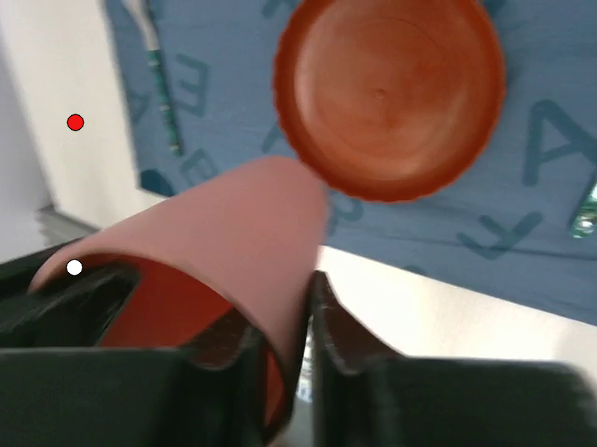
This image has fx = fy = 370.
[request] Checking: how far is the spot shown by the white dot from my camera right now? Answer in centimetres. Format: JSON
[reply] {"answer_cm": 11.3}
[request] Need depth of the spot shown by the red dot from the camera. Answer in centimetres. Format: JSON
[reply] {"answer_cm": 51.4}
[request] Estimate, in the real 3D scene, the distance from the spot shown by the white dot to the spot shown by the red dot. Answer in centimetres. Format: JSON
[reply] {"answer_cm": 49.8}
